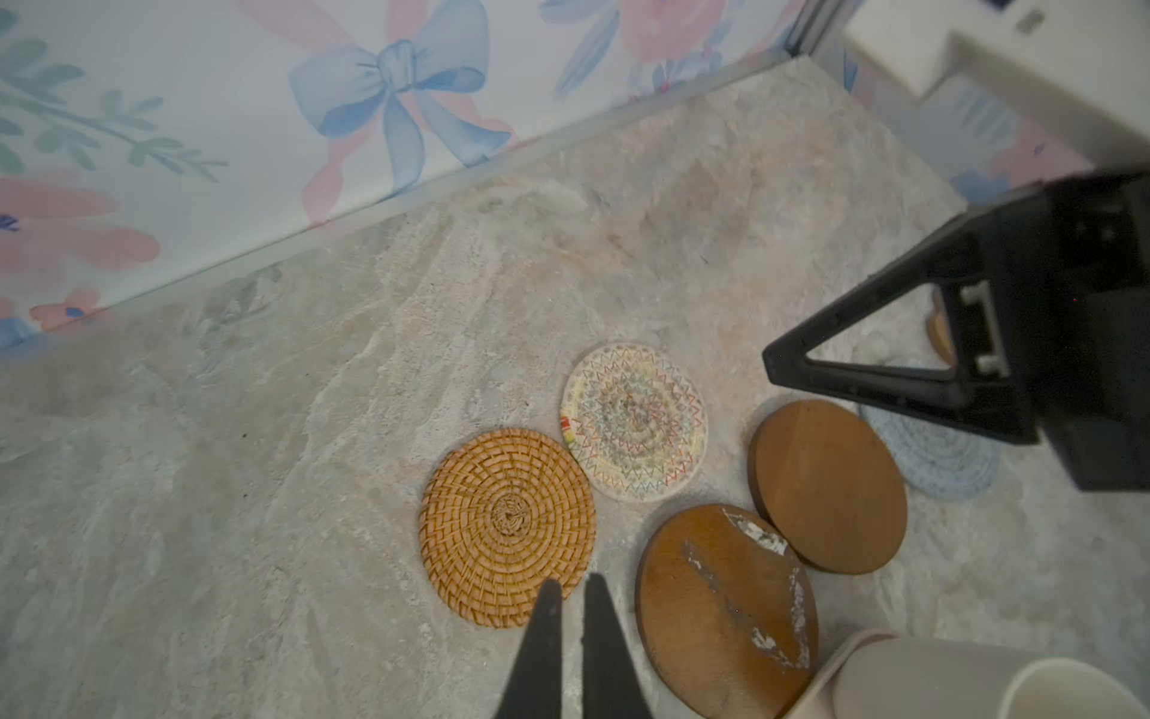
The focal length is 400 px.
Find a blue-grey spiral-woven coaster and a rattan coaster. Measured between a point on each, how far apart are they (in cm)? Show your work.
Blue-grey spiral-woven coaster: pixel (948, 460), depth ~ 30.1 cm
Rattan coaster: pixel (509, 505), depth ~ 25.2 cm
Offset in the image plane ~ 32.2 cm
Depth offset = 30.1 - 25.2 = 4.9 cm
Distance = sqrt(offset in the image plane**2 + depth offset**2) = sqrt(32.2**2 + 4.9**2) = 32.6 cm
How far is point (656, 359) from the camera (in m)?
0.30
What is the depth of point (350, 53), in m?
0.26
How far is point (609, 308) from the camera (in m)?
0.32
